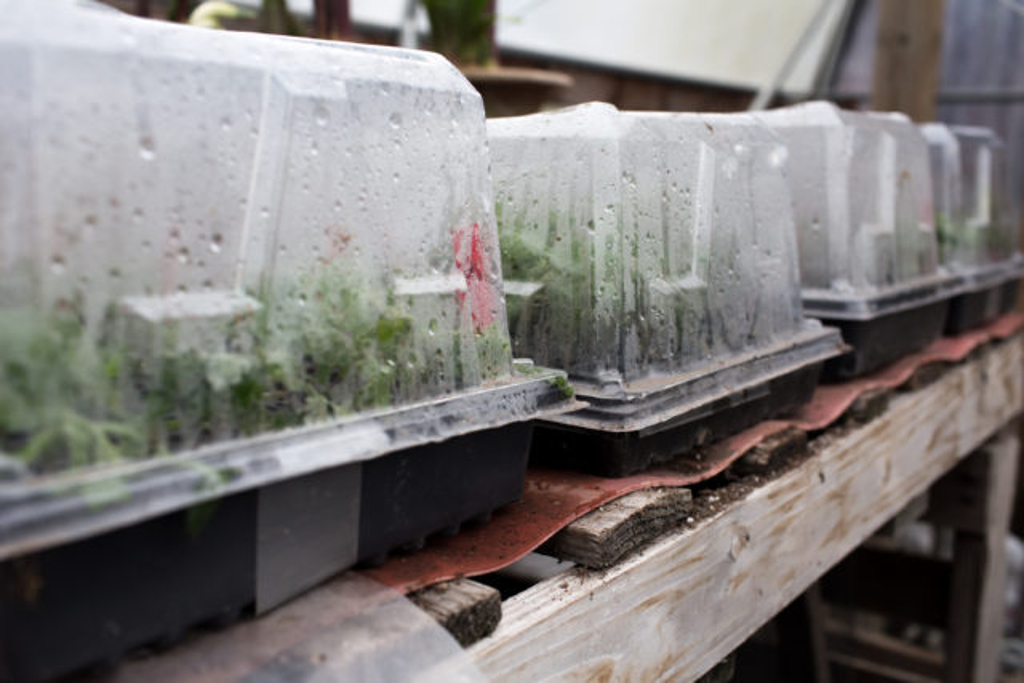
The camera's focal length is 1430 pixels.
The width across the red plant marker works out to 1.7 cm.
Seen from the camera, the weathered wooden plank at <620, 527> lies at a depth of 108.2 cm.
